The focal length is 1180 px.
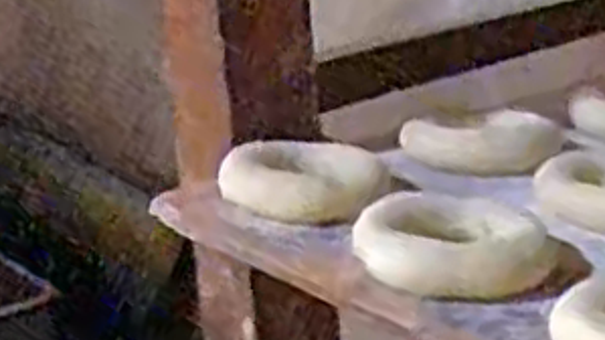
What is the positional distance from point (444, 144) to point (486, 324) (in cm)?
15.5

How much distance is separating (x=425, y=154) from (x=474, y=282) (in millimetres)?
124

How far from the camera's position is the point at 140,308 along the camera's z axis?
1313mm

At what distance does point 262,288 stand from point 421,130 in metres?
0.096

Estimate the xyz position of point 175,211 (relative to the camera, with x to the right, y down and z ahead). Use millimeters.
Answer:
(-47, 15, 438)

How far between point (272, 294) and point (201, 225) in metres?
0.075

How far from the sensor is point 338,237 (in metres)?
0.396

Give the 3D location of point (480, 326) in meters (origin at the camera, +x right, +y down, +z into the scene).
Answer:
(0.051, 0.045, 0.345)

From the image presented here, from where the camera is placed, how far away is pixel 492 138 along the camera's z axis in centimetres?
49.6

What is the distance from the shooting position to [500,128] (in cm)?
50.2

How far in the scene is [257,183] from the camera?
44.1 cm

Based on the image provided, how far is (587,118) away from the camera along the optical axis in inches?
20.86

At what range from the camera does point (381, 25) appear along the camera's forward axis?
0.598 m

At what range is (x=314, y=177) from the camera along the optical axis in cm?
44.2

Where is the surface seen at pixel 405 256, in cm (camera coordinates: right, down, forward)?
(3.3, 2.7, 37.6)

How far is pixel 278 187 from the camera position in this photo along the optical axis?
0.441m
